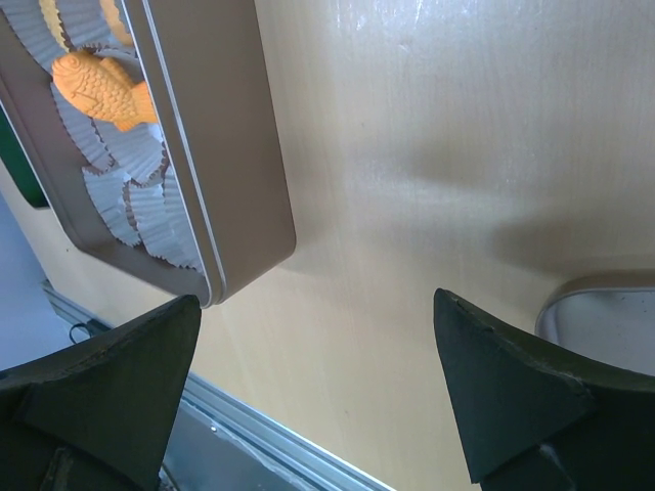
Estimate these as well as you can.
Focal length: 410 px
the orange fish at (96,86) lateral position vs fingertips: Left 12.3 cm.
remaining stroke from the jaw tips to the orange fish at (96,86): 13.0 cm.
